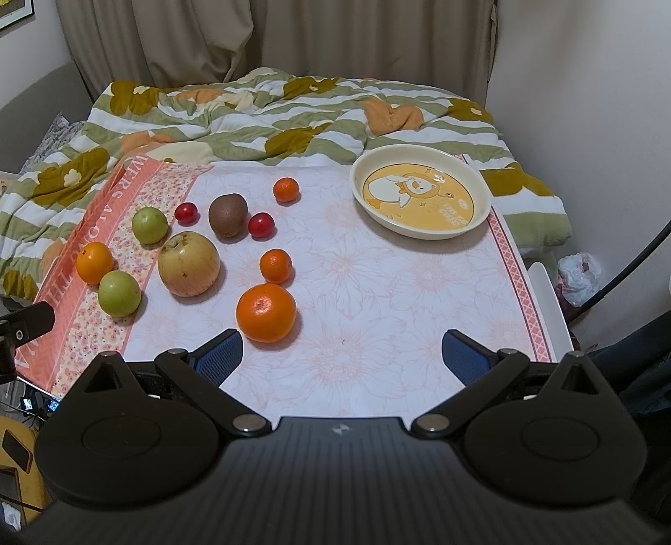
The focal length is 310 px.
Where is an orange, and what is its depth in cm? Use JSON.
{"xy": [266, 309], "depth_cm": 27.8}
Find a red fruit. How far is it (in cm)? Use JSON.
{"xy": [262, 224], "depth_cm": 37.7}
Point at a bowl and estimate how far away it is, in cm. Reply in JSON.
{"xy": [420, 192], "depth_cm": 44.4}
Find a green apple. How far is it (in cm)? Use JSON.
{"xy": [120, 296], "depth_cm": 28.6}
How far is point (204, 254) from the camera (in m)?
0.312
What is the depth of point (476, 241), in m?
0.388
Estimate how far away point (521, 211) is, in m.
0.583
